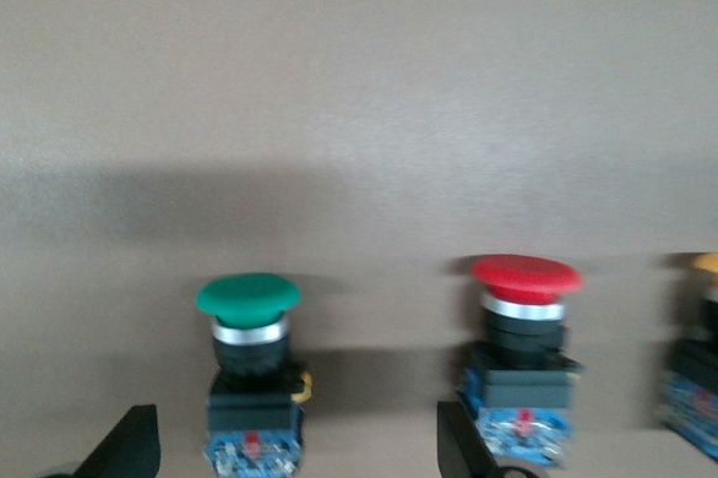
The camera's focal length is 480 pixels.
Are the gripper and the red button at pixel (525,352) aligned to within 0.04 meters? Nope
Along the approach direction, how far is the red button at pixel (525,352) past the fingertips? Approx. 13 millimeters
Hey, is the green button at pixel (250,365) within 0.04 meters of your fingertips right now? Yep
